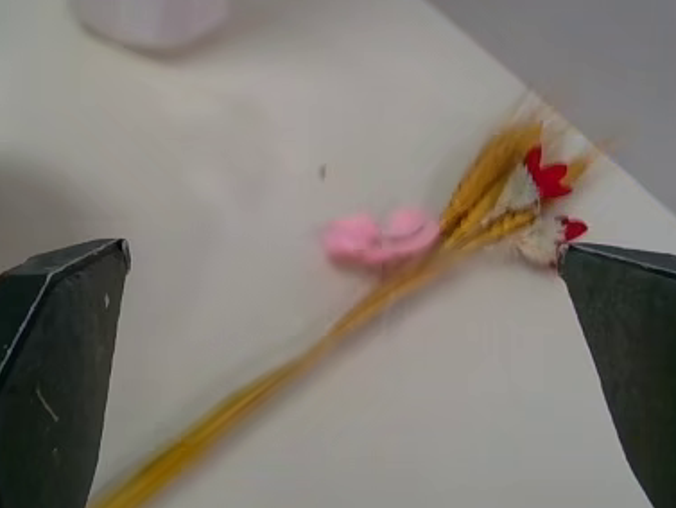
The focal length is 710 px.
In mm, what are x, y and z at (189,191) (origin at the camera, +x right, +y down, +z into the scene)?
(-57, -24, 270)

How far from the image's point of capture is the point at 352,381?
9.81 inches

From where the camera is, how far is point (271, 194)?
280 mm

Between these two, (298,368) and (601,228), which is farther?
(601,228)

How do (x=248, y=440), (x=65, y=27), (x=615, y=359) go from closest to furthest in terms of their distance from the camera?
1. (x=615, y=359)
2. (x=248, y=440)
3. (x=65, y=27)

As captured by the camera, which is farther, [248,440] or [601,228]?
[601,228]

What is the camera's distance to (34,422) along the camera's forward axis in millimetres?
68

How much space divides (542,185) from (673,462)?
0.749 ft

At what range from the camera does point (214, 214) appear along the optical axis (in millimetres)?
267

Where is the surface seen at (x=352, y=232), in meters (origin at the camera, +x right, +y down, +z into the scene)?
(0.005, -0.009, 0.273)

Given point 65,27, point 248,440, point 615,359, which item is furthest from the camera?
point 65,27

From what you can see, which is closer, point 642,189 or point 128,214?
point 128,214

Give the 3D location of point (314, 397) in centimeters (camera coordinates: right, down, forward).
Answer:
(-0.8, 4.8, 24.3)

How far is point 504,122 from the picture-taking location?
342 mm

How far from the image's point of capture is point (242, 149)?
0.288m

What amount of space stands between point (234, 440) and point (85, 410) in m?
0.149

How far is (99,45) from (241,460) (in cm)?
18.3

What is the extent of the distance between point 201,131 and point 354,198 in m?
0.068

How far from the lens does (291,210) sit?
27.9 cm

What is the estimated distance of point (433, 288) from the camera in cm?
27.9

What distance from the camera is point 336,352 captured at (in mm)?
253

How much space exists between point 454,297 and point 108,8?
0.184m
